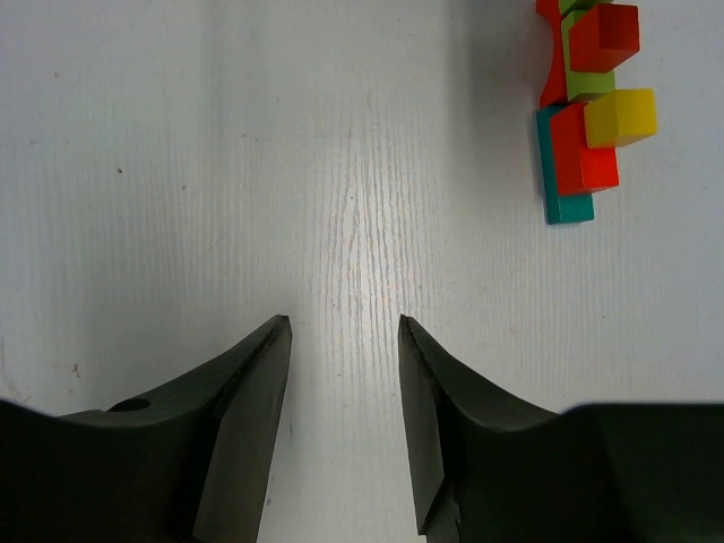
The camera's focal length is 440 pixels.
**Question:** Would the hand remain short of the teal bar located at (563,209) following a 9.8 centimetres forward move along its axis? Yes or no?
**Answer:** yes

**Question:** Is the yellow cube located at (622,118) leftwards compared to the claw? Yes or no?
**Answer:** no

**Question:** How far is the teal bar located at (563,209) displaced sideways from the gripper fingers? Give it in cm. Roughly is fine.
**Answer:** Should be 13 centimetres right.

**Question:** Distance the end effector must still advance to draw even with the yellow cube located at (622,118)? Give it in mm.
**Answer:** 131 millimetres from the fingertips.

